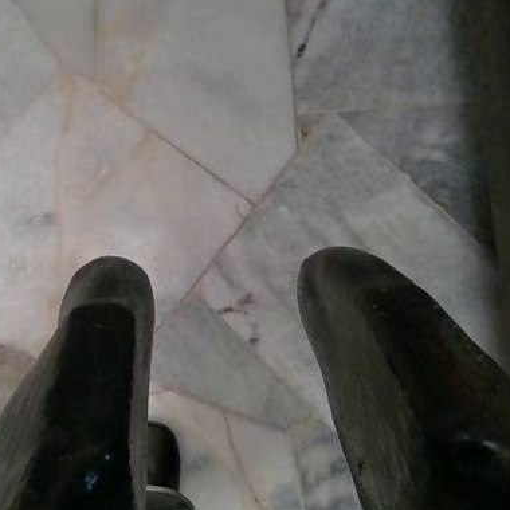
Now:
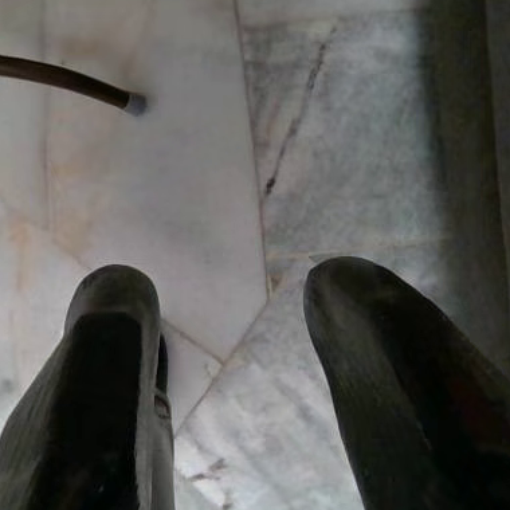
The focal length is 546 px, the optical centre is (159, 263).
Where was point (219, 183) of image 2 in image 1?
[254, 46]
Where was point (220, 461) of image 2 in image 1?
[248, 295]
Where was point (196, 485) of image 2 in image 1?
[224, 318]
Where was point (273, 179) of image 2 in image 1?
[304, 44]
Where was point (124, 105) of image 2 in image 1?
out of view
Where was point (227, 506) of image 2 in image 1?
[254, 340]
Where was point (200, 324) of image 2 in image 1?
[233, 169]
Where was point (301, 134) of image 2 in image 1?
[331, 7]
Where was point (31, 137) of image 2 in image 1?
[84, 2]
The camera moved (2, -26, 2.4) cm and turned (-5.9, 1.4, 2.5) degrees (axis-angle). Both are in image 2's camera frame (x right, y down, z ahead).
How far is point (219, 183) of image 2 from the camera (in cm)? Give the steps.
Same point in image 1: (254, 46)
Lens distortion: small
Corrected for the turn = (254, 46) rotated by (5.9, -1.4, -2.5) degrees = (233, -25)
Disparity in y = -25 − 183 = -208 px
Pixels from centre = -25 − 263 = -288 px
Depth = (focal length × move down − pixels from centre × move ahead) ÷ disparity = (546 × (-26) − (-288) × 2.4) ÷ (-208) = (-14196 − (-691.2)) ÷ (-208) = -13504.8 ÷ (-208) = 64.9 cm
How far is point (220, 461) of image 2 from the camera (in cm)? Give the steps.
Same point in image 1: (248, 295)
Lens distortion: small
Corrected for the turn = (248, 295) rotated by (5.9, -1.4, -2.5) degrees = (234, 235)
Disparity in y = 235 − 461 = -226 px
Pixels from centre = 235 − 263 = -28 px
Depth = (focal length × move down − pixels from centre × move ahead) ÷ disparity = (546 × (-26) − (-28) × 2.4) ÷ (-226) = (-14196 − (-67.2)) ÷ (-226) = -14128.8 ÷ (-226) = 62.5 cm
